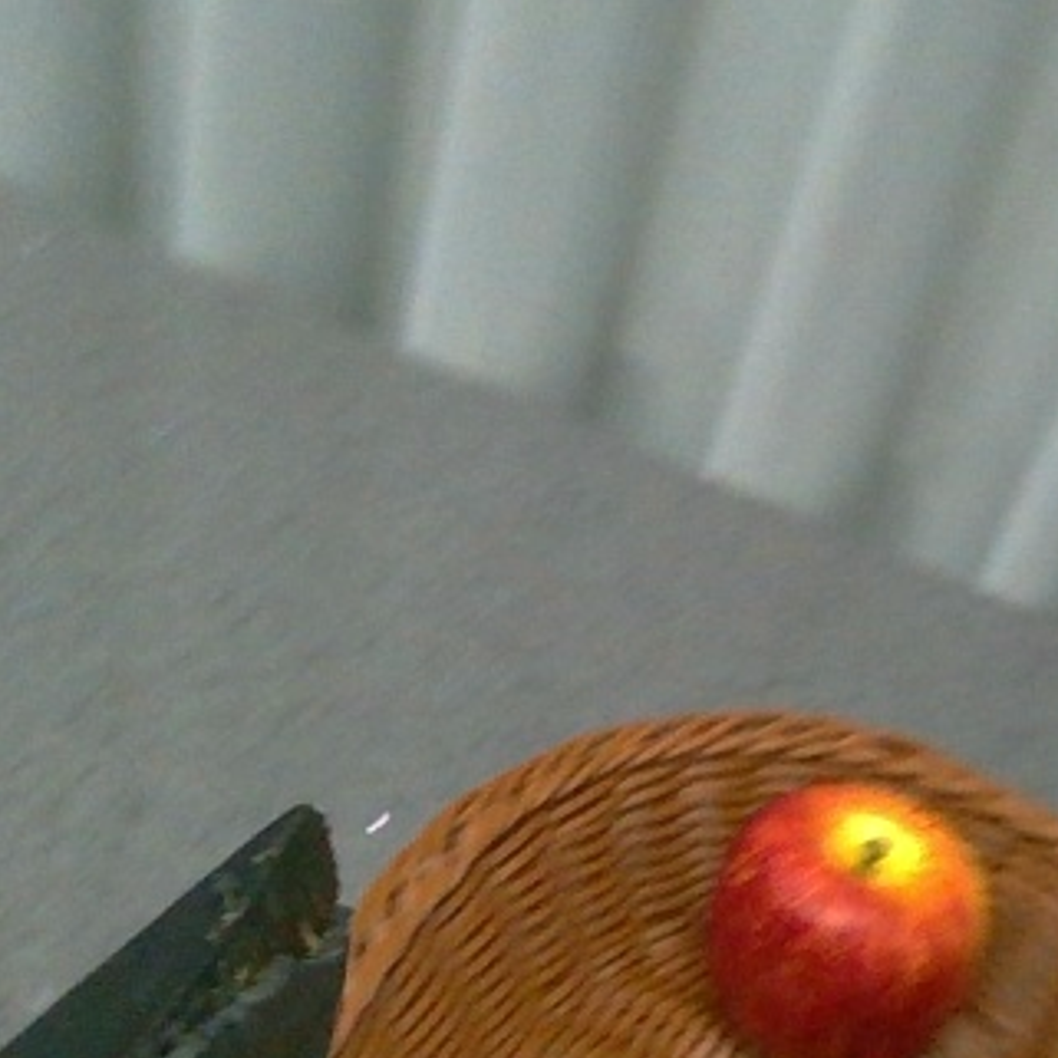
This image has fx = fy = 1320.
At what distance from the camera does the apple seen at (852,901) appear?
About 317 millimetres
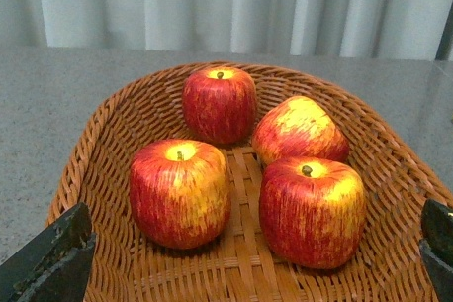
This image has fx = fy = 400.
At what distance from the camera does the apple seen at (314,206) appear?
About 227 millimetres
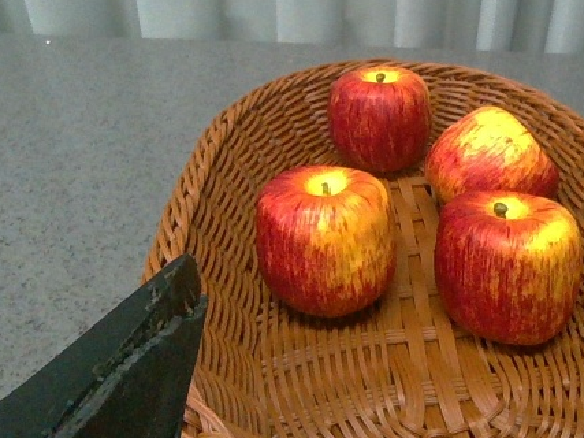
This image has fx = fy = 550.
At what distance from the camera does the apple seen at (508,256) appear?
About 227 millimetres
